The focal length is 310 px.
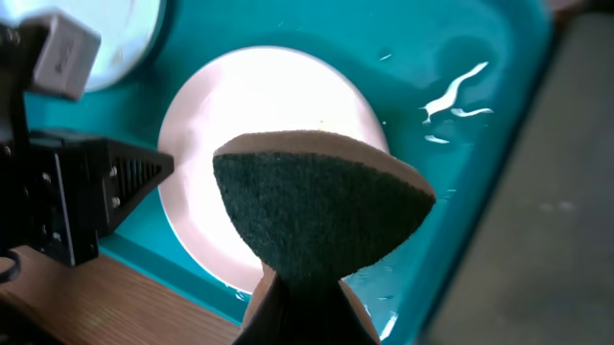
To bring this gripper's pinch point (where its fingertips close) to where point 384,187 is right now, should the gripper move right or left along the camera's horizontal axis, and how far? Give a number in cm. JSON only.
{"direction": "right", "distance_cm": 1.8}

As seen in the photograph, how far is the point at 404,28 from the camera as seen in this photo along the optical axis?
8.03 inches

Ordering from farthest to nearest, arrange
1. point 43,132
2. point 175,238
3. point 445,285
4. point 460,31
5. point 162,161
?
1. point 175,238
2. point 162,161
3. point 445,285
4. point 460,31
5. point 43,132

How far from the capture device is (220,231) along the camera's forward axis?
0.267 metres

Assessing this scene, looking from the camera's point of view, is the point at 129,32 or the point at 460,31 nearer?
the point at 460,31

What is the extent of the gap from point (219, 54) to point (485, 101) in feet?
0.642

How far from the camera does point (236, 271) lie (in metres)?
0.261

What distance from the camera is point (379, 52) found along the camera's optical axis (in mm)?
211

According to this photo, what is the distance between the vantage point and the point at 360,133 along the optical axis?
0.719ft

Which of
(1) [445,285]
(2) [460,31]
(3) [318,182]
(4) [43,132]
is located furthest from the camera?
(1) [445,285]

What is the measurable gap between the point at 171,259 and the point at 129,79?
17.1cm

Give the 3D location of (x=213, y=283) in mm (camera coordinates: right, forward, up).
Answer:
(-83, 284, -102)

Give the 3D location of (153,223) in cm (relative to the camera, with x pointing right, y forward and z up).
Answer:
(-14.3, 29.5, -5.0)

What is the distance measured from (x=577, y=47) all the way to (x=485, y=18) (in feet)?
0.169

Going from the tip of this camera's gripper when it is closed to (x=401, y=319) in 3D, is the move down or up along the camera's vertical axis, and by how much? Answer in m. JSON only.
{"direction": "down", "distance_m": 0.075}

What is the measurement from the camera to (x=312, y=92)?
0.740 feet

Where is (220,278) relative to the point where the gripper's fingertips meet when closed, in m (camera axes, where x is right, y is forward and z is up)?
(-0.070, 0.165, -0.055)

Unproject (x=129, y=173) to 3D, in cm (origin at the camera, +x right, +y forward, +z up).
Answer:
(-12.1, 21.4, -0.2)

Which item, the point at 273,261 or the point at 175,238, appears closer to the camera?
the point at 273,261

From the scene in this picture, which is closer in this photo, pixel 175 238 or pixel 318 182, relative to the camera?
pixel 318 182

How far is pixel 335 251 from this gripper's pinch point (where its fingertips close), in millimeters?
25

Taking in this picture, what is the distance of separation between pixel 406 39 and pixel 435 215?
0.120m

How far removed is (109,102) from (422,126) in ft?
0.900

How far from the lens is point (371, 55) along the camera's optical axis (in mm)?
213

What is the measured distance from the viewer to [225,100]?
0.247 m

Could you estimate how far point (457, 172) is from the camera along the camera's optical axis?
0.676 ft

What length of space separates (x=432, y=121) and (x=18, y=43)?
236 mm
